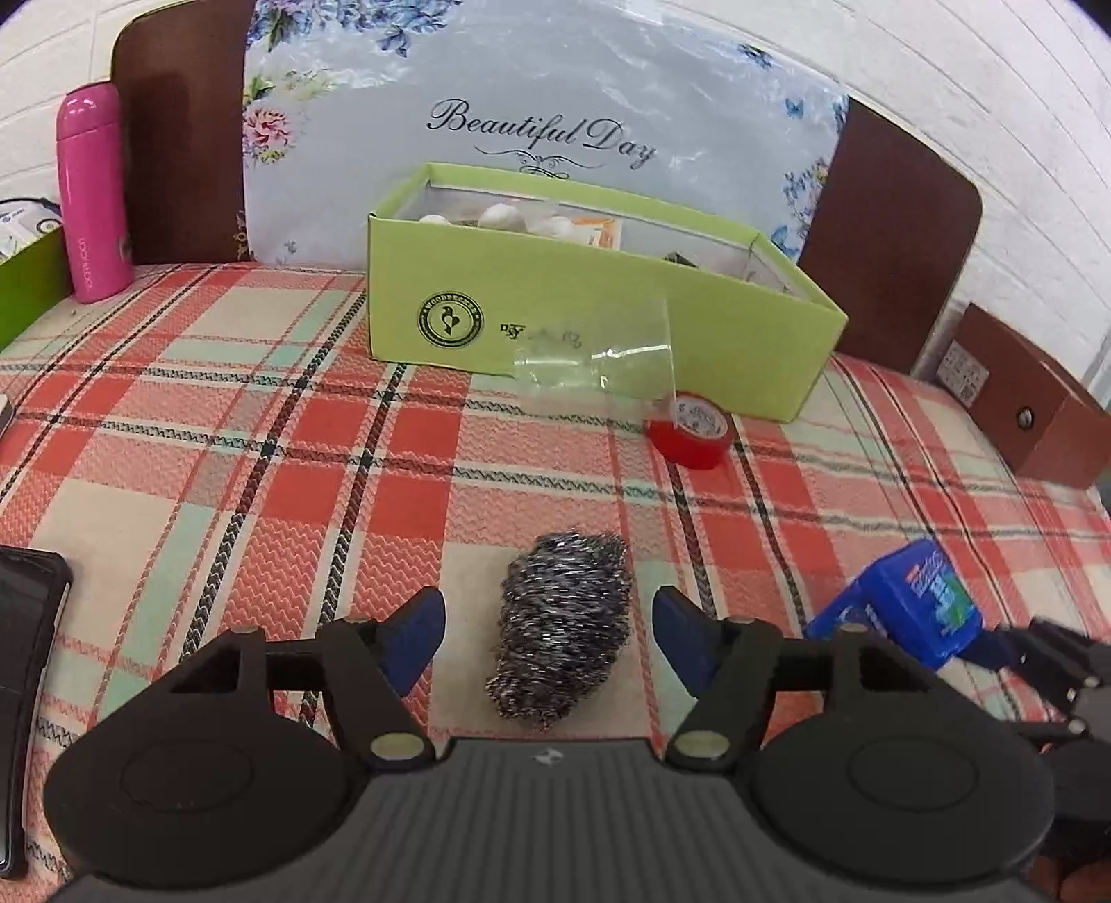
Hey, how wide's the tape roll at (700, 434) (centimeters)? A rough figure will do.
4 cm

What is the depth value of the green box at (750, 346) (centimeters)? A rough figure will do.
28 cm

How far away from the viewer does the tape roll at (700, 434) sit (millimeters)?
266 mm

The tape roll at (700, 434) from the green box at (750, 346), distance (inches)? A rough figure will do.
3 in

